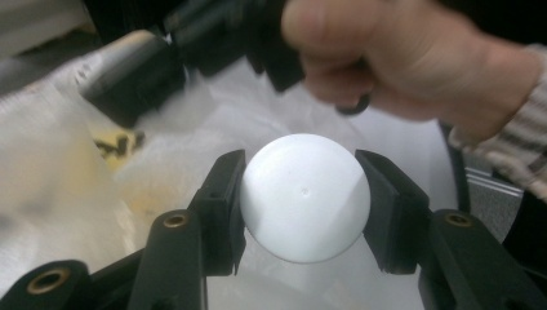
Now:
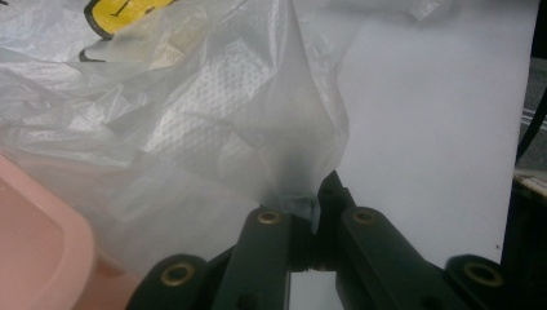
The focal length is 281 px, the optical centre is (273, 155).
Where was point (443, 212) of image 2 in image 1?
out of view
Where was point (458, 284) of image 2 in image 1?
on the gripper
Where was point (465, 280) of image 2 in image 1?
on the gripper
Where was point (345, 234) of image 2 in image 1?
on the gripper
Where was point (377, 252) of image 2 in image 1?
on the gripper
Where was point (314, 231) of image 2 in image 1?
on the gripper
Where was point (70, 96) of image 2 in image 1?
out of view
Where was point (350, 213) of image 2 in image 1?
on the gripper
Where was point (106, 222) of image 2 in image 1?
out of view
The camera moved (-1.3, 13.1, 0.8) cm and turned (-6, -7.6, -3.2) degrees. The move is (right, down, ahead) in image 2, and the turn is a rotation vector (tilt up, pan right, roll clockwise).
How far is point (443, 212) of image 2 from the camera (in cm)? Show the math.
Match in image 1: out of view, so can't triangulate
Estimated depth ≈ 16.9 cm
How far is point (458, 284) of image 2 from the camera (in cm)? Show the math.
Match in image 1: it moves with the camera, so can't triangulate
Estimated depth ≈ 5.5 cm
